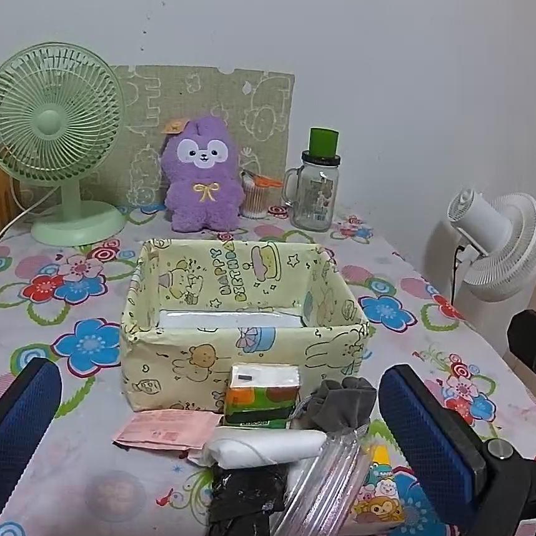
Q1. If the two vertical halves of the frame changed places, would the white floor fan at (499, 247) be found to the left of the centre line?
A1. yes

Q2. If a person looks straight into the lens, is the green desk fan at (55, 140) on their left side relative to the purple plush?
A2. no

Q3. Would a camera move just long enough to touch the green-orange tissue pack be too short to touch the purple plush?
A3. yes

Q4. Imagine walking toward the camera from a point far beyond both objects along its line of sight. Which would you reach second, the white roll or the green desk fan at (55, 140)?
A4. the white roll

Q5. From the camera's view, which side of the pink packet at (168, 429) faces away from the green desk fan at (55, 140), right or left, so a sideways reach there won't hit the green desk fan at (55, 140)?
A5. right

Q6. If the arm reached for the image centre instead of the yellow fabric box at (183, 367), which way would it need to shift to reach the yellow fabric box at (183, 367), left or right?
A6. left

